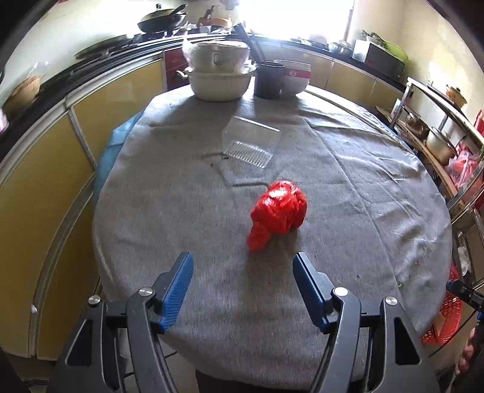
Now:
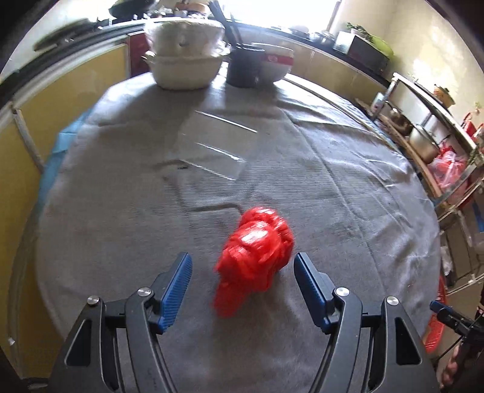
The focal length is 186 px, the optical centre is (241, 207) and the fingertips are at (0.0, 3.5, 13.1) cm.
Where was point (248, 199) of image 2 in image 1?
[274, 180]
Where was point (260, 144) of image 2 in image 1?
[283, 143]
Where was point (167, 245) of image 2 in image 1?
[212, 207]
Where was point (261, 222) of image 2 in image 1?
[282, 187]
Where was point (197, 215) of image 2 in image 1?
[235, 189]
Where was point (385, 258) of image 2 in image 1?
[390, 235]
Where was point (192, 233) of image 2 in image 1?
[232, 200]
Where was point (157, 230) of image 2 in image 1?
[205, 197]
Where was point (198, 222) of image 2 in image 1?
[236, 193]
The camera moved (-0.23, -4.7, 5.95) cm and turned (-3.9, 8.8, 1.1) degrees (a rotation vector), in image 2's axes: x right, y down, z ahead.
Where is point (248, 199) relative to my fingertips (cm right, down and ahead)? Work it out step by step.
Same point in image 1: (274, 180)
Lens distortion: small
Without the rotation = (274, 180) rotated by (3.9, -8.8, -1.1) degrees = (245, 167)
Shift in y = 167 - 199 = -32 px
Pixels from centre = 167 - 207 = -40 px
Depth = (focal length * move down - pixels from centre * move ahead) / shift = (186 * (-4.7) - (-40) * 5.95) / (-32) = (-874.2 - (-238)) / (-32) = -636.2 / (-32) = 19.9 cm
Right of the camera = (x - centre x) * depth / focal length = (248 - 241) * 19.9 / 186 = 0.7 cm
Down from the camera = (y - centre y) * depth / focal length = (199 - 207) * 19.9 / 186 = -0.9 cm
Offset = (right, down, depth) - fingertips = (0.7, -0.9, 19.9) - (0.0, 3.5, 13.1) = (0.7, -4.4, 6.8) cm
Would the fingertips close on that exact spot? no
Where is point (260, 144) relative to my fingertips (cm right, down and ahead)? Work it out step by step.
Same point in image 1: (283, 143)
Lens distortion: too large to triangulate
Estimated depth: about 25.4 cm
Right of the camera: about 2.7 cm
Down from the camera: about -9.0 cm
Offset = (right, down, depth) - fingertips = (2.7, -9.0, 25.4) - (0.0, 3.5, 13.1) = (2.7, -12.5, 12.3) cm
Would the fingertips close on that exact spot? no
